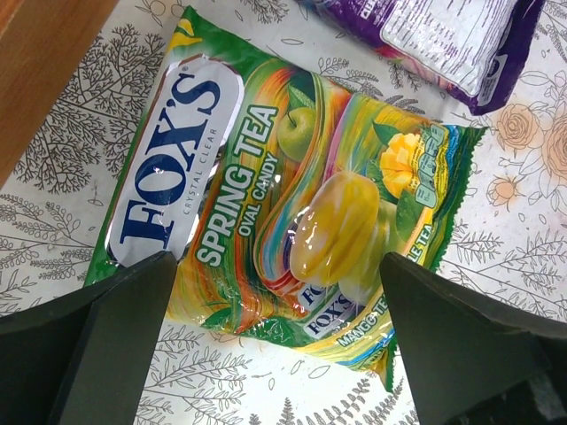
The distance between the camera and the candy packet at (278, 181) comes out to 14 centimetres.
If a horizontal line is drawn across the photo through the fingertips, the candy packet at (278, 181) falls above it.
